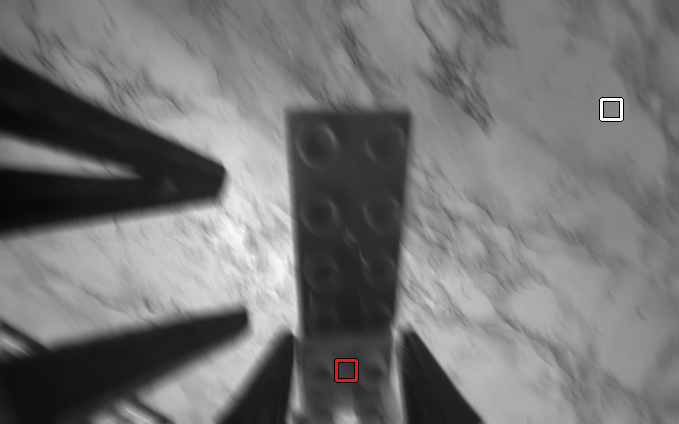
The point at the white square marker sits 0.184 m from the camera.
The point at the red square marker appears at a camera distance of 0.077 m.
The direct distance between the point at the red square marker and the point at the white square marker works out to 0.263 m.
